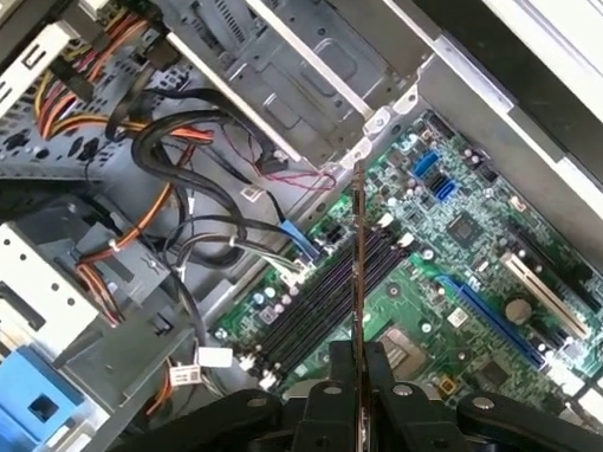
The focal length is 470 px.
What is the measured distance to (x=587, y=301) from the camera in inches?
13.61

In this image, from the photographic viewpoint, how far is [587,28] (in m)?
0.347

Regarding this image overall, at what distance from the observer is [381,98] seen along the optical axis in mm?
357

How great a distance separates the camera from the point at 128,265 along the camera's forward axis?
1.069 feet

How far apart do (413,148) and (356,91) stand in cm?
6.4

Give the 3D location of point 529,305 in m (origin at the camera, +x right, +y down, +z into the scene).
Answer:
(0.175, 0.061, 0.351)

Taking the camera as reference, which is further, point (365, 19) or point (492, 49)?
point (365, 19)

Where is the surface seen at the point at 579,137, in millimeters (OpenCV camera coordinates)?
(119, -38, 192)

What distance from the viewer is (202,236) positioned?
0.313 meters

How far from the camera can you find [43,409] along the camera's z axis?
22.4 cm

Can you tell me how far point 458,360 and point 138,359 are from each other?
236mm

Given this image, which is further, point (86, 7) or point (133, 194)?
point (133, 194)

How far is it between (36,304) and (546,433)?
21.8cm

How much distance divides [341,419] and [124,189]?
31.8 centimetres

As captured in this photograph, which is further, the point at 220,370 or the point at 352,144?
the point at 220,370

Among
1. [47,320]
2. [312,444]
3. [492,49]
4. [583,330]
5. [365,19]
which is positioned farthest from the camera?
[583,330]

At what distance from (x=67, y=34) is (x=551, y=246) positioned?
344 millimetres

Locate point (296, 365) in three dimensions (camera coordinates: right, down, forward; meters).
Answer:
(-0.004, 0.107, 0.364)

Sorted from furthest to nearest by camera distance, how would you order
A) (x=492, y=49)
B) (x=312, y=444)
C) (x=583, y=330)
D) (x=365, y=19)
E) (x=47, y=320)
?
(x=583, y=330) > (x=365, y=19) > (x=47, y=320) > (x=492, y=49) > (x=312, y=444)

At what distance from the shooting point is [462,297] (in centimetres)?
35.1

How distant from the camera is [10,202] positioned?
0.263 meters

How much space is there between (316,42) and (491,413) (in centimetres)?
31.7

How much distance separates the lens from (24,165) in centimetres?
27.9
